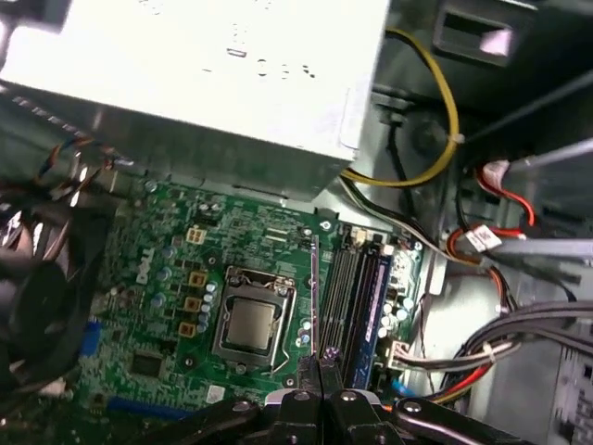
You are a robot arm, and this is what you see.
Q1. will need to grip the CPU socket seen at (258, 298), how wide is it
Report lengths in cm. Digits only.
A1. 4.9

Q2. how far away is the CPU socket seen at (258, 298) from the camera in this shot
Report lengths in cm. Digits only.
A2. 26.4

